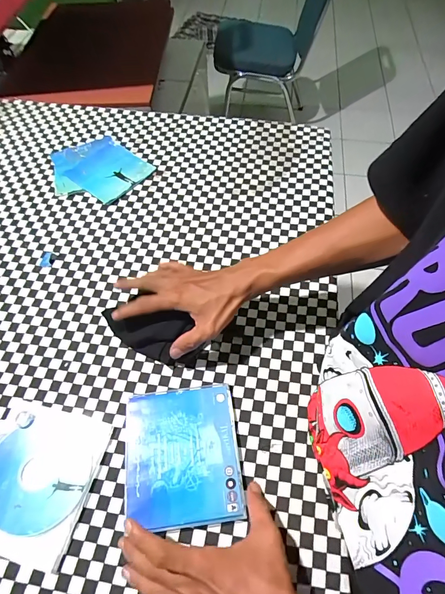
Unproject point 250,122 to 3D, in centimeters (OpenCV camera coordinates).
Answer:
(5.7, -35.8, 71.4)

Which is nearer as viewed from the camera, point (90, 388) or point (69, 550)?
point (69, 550)

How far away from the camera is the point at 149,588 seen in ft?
1.02

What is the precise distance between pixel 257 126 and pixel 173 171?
0.21 metres

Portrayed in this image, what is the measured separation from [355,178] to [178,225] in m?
1.70

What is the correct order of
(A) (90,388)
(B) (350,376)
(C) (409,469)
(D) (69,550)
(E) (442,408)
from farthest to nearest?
(A) (90,388) → (D) (69,550) → (B) (350,376) → (C) (409,469) → (E) (442,408)

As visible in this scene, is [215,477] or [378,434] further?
[215,477]

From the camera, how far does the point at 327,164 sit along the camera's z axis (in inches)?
25.28

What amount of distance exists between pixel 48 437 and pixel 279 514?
27.3 cm

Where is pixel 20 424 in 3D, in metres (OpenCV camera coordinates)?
(-0.239, 0.150, 0.411)

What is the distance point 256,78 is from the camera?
70.97 inches

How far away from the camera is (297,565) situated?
33.7 centimetres

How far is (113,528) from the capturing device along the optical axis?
1.171ft

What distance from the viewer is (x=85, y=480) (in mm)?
380

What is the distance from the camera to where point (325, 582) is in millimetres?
330

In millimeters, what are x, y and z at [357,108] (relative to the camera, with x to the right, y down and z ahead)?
(964, -1344, 2484)

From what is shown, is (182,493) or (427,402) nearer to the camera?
(427,402)

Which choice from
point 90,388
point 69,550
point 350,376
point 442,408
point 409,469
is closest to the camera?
point 442,408

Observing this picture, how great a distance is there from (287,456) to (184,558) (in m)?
0.15

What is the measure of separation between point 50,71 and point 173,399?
1.45 m

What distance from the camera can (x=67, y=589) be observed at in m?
0.33

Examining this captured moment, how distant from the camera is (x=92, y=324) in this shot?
48.3 cm

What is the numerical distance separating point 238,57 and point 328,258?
1.83 metres
